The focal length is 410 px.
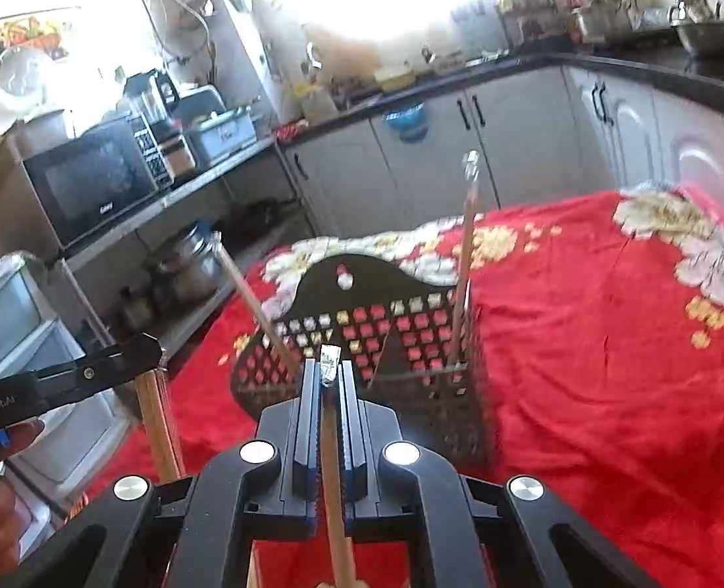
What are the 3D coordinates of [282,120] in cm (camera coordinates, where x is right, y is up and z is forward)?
(-40.6, 90.9, 195.4)

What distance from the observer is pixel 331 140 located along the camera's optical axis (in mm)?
1649

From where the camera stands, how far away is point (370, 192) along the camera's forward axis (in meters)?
1.744

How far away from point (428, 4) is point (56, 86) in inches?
70.91

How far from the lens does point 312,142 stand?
1672mm

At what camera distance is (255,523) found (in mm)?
67

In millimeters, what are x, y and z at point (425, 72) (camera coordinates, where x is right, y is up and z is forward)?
(329, 1070, 1745)

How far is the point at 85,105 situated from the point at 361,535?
67.67 inches

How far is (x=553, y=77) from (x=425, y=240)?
1.191 meters

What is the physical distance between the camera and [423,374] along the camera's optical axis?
0.767 feet

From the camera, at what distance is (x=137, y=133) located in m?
1.031

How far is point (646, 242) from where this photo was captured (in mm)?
388

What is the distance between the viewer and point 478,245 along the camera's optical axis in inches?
20.52

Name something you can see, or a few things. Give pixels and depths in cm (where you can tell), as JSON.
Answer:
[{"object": "microwave", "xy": [94, 184], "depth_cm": 88.4}, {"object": "foil-tipped chopstick", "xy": [341, 539]}]

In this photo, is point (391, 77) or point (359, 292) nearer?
point (359, 292)

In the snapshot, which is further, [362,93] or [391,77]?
[362,93]

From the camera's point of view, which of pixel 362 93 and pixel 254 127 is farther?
pixel 362 93

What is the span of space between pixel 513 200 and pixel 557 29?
2.963 feet
